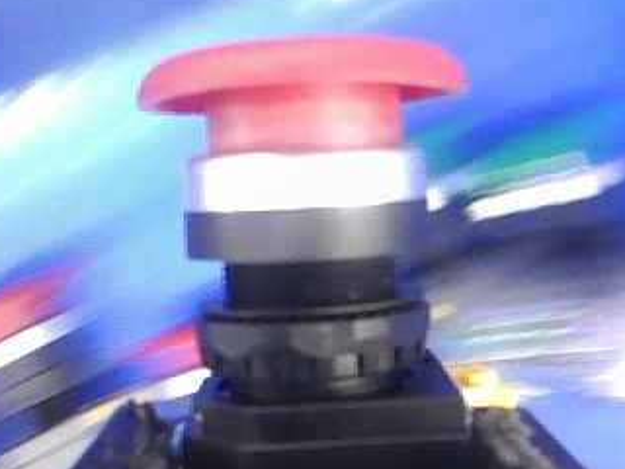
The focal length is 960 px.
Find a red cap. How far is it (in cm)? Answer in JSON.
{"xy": [274, 94], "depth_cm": 10.8}
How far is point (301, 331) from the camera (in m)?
0.109
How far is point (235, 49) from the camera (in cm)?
10.5
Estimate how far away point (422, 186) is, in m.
0.120
